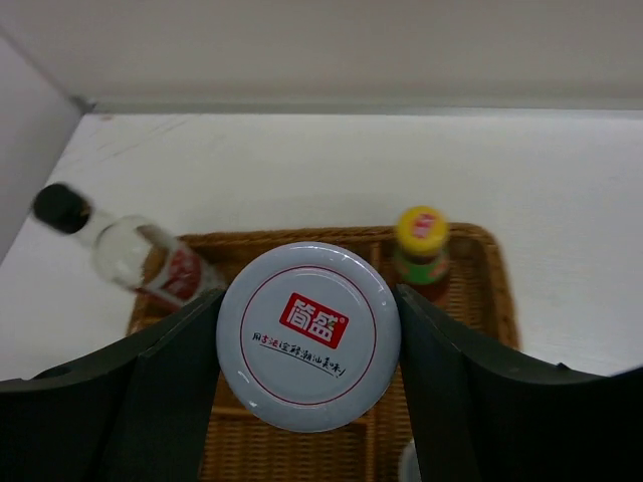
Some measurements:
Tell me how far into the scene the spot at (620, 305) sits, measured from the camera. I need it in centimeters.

Approximately 39.3 cm.

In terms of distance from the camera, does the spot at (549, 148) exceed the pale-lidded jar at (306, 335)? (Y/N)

Y

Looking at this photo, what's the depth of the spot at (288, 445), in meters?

Roughly 0.400 m.

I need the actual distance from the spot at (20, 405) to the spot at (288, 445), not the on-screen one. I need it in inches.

About 15.6 in apart.

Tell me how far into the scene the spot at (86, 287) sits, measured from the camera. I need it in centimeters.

Maybe 54.6 cm.

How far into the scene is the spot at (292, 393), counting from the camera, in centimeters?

Around 11.8 cm.

